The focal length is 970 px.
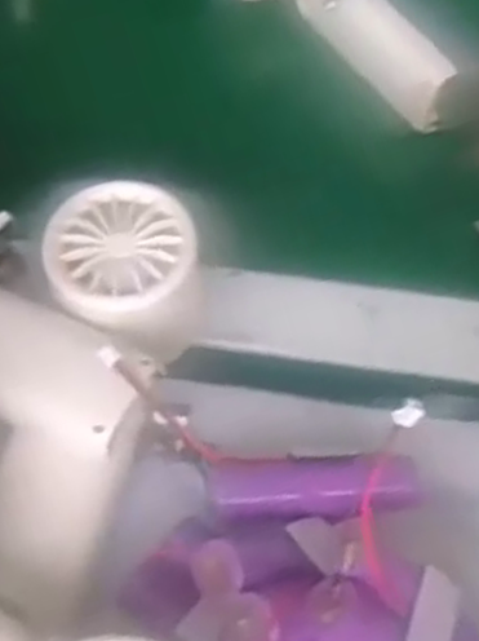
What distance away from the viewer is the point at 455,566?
0.331 metres

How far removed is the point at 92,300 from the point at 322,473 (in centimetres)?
9.8

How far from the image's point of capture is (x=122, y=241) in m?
0.345

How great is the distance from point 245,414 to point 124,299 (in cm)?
6.5

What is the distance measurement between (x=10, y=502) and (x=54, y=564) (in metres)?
0.025

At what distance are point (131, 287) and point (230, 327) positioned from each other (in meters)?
0.067

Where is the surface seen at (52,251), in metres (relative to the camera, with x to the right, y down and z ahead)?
(-0.066, -0.024, 0.342)

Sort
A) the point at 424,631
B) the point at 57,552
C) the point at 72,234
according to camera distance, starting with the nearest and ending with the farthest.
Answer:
the point at 424,631 < the point at 57,552 < the point at 72,234

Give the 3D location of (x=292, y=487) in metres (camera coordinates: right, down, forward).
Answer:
(0.017, 0.054, 0.311)

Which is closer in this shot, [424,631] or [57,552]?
[424,631]

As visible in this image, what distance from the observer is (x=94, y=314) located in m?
0.334

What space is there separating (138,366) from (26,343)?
0.131 feet

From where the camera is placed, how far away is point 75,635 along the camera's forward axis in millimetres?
301

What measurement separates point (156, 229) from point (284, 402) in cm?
8.2

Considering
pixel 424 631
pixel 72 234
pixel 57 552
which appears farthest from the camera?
pixel 72 234

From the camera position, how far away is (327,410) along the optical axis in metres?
0.362

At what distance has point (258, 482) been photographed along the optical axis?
31.1 centimetres

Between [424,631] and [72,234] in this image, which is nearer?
[424,631]

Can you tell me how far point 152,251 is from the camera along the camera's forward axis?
0.342 m

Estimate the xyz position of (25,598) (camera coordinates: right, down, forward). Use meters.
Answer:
(-0.066, 0.086, 0.302)

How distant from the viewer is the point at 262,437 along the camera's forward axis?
1.147 feet

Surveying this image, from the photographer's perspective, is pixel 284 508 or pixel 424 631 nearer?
pixel 424 631

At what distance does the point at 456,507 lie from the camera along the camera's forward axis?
341 millimetres
